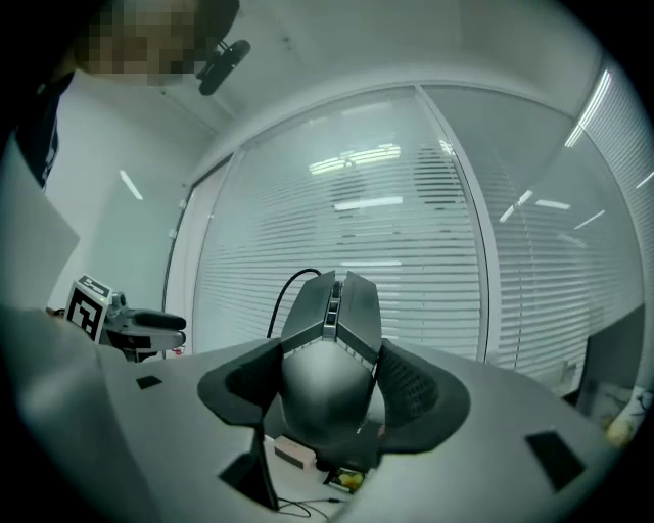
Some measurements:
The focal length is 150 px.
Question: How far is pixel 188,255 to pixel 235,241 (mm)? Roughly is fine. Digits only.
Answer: 717

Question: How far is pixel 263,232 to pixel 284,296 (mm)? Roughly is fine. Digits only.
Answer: 297

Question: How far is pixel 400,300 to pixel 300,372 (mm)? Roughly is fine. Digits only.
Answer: 351

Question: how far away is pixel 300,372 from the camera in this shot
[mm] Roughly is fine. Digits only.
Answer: 85

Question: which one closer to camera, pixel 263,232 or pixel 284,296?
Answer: pixel 284,296

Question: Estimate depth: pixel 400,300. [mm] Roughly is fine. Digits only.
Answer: 371

